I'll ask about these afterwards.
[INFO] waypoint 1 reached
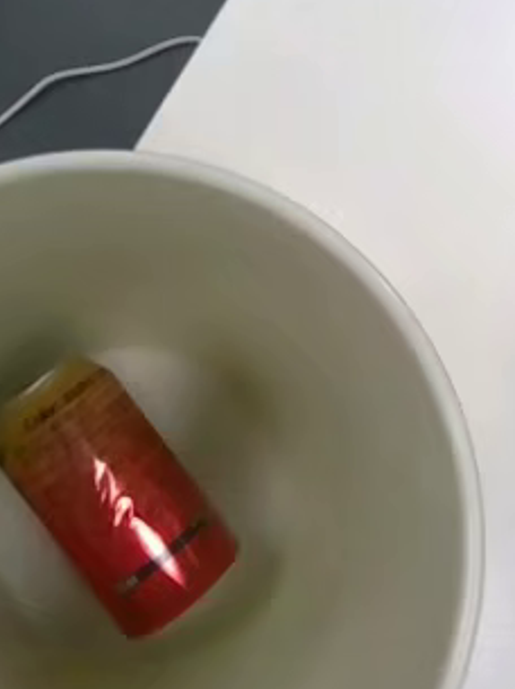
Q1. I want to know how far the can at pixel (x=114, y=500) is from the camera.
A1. It's roughly 384 millimeters from the lens.

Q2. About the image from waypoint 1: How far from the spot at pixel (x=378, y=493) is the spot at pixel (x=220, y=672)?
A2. Roughly 122 millimeters in a straight line.

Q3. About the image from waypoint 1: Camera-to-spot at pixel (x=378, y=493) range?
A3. Its depth is about 313 millimeters.

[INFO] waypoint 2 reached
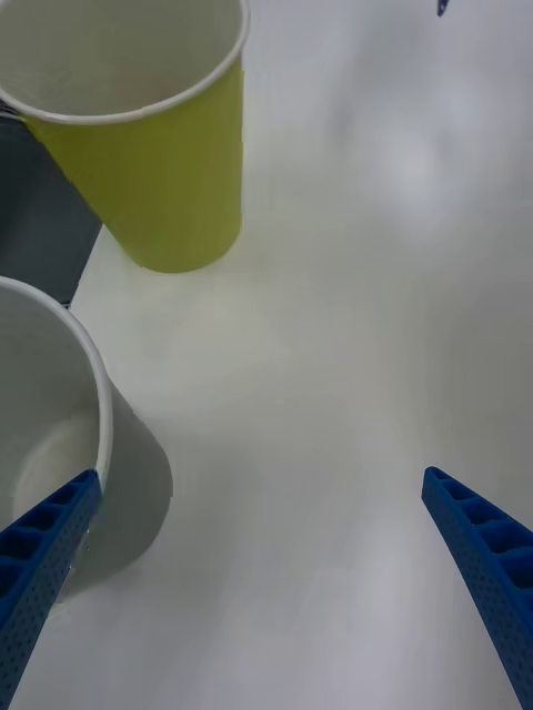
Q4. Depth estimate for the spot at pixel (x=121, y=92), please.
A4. Roughly 469 millimeters.

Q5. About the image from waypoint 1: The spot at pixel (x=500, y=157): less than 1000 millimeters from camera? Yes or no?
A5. yes

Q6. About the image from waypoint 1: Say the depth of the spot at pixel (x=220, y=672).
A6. Looks like 381 millimeters.

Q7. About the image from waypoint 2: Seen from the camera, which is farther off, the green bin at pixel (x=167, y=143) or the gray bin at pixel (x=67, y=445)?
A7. It's the gray bin.

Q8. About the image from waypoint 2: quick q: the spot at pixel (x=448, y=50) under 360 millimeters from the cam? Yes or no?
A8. no

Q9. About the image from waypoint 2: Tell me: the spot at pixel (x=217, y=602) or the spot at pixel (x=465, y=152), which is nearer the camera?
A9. The spot at pixel (x=217, y=602) is nearer.

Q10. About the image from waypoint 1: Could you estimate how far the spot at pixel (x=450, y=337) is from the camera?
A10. I'd say 501 millimeters.

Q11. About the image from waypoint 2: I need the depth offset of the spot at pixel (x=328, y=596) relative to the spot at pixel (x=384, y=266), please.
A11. About -125 millimeters.

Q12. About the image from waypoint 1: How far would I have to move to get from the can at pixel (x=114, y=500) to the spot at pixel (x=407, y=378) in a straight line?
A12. I'd say 168 millimeters.

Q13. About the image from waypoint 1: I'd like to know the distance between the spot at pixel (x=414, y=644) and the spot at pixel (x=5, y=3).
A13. About 1279 millimeters.

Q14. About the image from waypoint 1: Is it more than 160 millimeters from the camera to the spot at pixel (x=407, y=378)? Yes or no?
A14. yes

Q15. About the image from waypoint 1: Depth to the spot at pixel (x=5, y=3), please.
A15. About 1307 millimeters from the camera.

